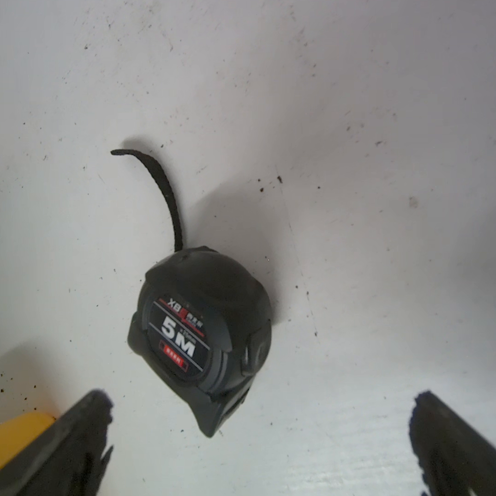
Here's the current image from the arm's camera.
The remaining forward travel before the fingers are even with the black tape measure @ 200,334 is 4.4 cm.
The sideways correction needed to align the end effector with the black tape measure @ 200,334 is 2.5 cm left.
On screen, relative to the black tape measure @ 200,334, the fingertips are lower.
